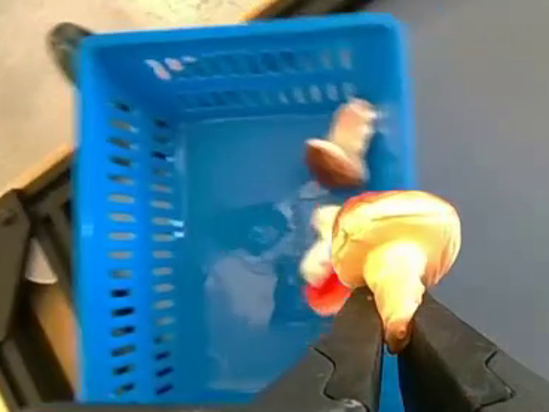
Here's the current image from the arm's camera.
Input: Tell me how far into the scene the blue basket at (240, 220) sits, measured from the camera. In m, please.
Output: 0.224 m
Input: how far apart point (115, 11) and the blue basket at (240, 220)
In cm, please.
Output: 128.9 cm
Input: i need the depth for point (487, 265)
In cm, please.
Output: 19.5 cm
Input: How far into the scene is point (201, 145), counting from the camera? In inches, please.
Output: 9.0 in
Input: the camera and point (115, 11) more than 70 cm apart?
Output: yes
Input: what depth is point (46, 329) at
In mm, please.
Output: 266 mm
